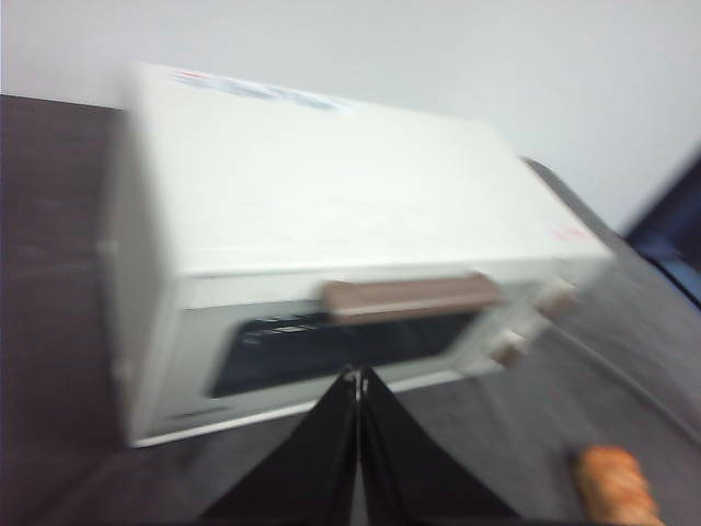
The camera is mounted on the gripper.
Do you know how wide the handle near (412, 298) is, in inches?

Approximately 1 in.

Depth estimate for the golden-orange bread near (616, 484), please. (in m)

I'd say 0.47 m.

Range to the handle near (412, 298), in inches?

The depth is 12 in.

